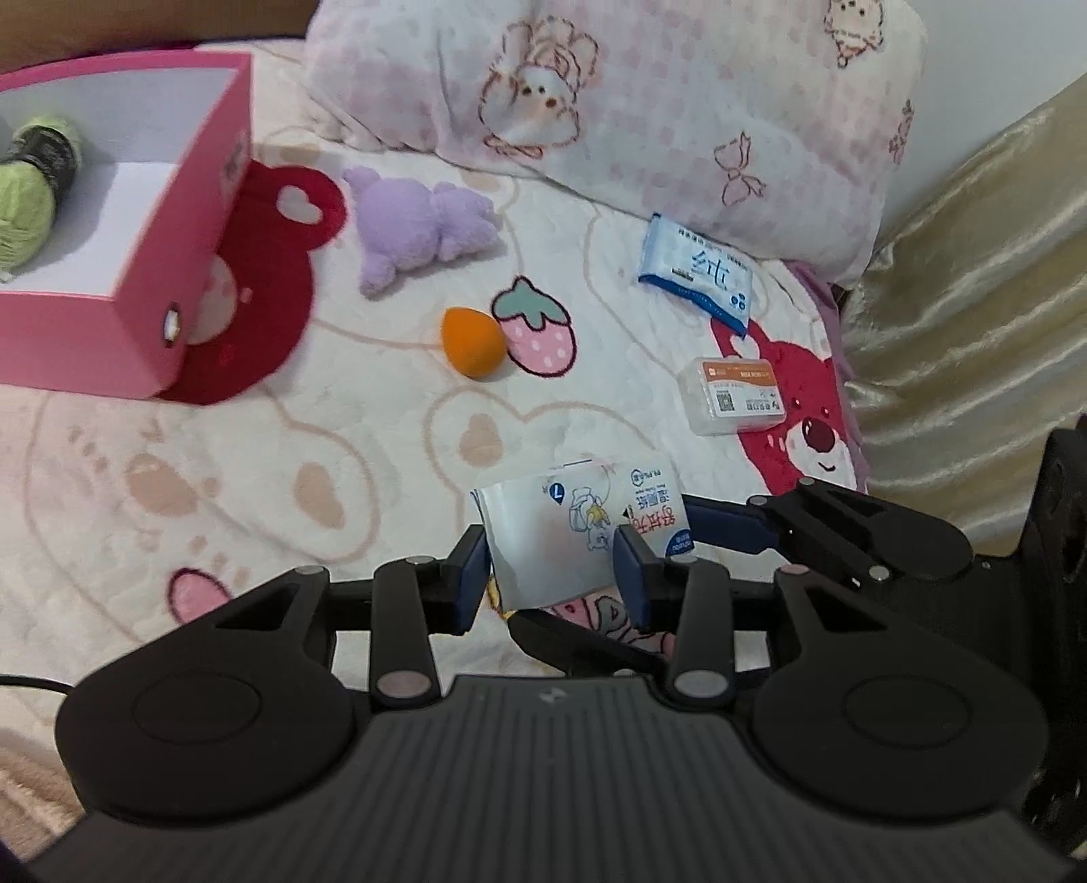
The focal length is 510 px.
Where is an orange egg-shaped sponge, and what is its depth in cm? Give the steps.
Pixel: (471, 343)
Edges: (472, 309), (472, 379)
Apparent size = 379 - 309 = 70 px
Actual size ≈ 4.6 cm
Depth = focal length · actual size / apparent size = 510 · 4.6 / 70 = 33.5 cm
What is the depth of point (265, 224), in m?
0.303
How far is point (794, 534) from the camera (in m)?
0.167
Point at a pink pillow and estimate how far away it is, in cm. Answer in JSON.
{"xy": [611, 102], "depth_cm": 37.6}
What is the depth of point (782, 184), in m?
0.437
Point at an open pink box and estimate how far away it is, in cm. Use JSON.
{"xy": [136, 339], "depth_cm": 17.5}
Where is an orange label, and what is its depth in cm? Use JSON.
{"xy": [736, 401], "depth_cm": 38.9}
